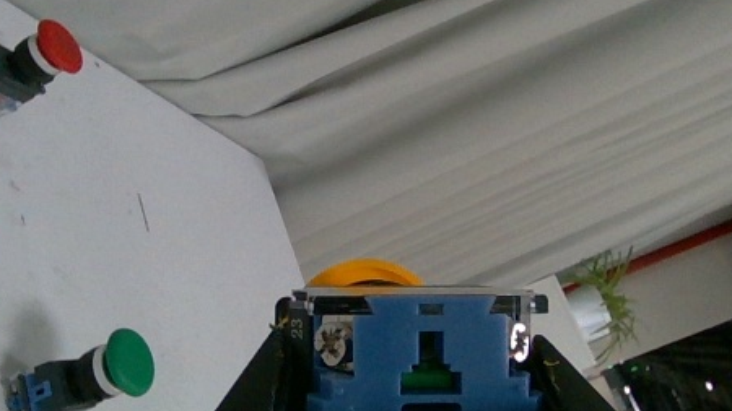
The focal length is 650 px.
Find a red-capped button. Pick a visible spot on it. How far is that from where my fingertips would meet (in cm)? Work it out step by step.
Where the fingertips would meet: pixel (397, 332), depth: about 10.2 cm
Red-capped button: pixel (56, 41), depth: about 41.9 cm
Forward = object depth - fingertip depth = 41.9 - 10.2 = 31.7 cm
Right of the fingertips: about -19.4 cm
Down from the fingertips: about -12.2 cm
Total distance = sqrt(forward^2 + right^2 + down^2) = sqrt(31.7^2 + (-19.4)^2 + (-12.2)^2) = 39.1 cm
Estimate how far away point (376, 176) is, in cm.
100.1
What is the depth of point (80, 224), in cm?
49.1
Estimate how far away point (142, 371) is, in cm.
36.2
